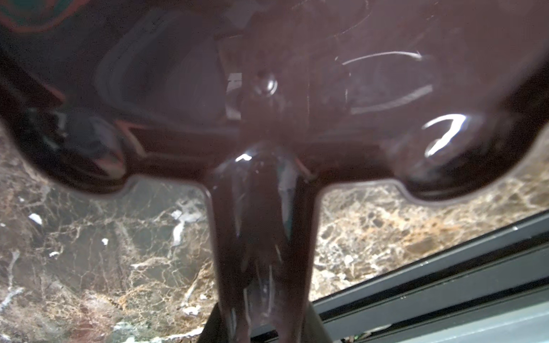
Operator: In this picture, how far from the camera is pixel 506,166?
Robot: 0.094 m
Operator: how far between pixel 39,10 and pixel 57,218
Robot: 0.094 m
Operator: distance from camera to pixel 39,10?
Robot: 0.074 m
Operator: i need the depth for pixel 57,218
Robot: 0.121 m
